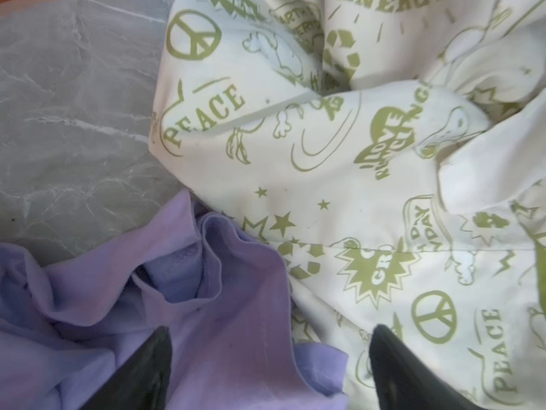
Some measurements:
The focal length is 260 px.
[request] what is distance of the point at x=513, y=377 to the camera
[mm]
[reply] It's roughly 166 millimetres from the lens.
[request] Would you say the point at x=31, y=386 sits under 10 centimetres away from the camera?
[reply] no
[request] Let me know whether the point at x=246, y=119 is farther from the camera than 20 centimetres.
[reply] no
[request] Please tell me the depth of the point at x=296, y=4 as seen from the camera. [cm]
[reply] The depth is 20.6 centimetres.
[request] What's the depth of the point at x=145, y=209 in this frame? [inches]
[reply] Looks like 8.5 inches.
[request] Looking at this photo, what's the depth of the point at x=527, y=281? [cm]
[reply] Maybe 17.6 centimetres.
